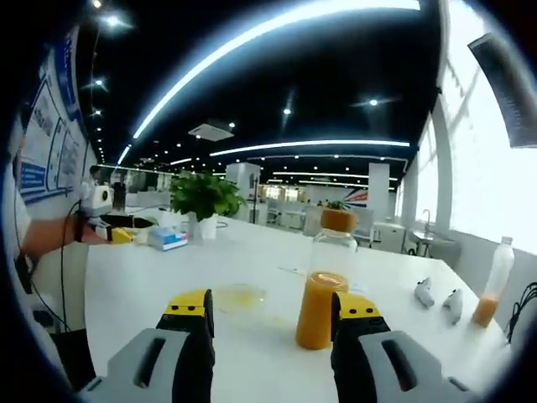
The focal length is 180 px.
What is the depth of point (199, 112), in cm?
326.4
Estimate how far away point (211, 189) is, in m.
0.692
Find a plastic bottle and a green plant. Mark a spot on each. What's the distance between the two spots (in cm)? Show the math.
Plastic bottle: at (334, 245), depth ~ 21.1 cm
Green plant: at (205, 195), depth ~ 69.7 cm
Difference across the image ~ 37.8 cm
Depth difference = 69.7 - 21.1 = 48.6 cm
Distance = sqrt(difference across the image**2 + depth difference**2) = sqrt(37.8**2 + 48.6**2) = 61.6 cm
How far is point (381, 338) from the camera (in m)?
0.049
